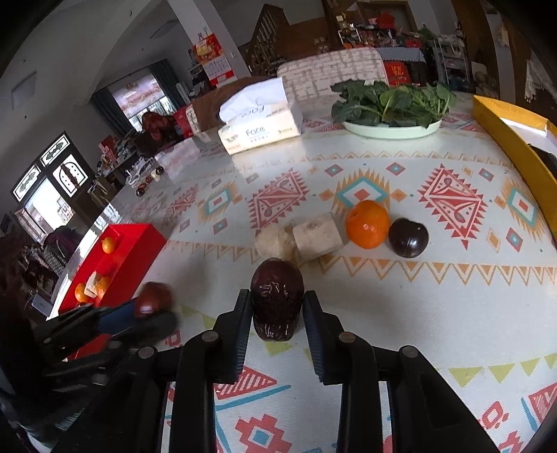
Q: Estimate the camera's range to the surface at (255, 186). Use millimeters. Number only.
A: 263
Q: how far away is the surface at (331, 353) from the camera in this shot
Use millimeters. Number only.
A: 70
Q: how far behind the surface at (401, 320), depth-wise, is the surface at (271, 139) in millimeters? Number only.
A: 225
Q: how far is it the surface at (370, 206) to the surface at (395, 315)
Use millimeters. Number only.
A: 72
Q: If I drew a straight line from the surface at (271, 139) to the surface at (253, 240), how long would it be in millimeters? Number only.
A: 215
Q: Could you estimate how much farther the surface at (253, 240) is from the camera than the surface at (395, 315) in millimeters? Number only.
A: 90
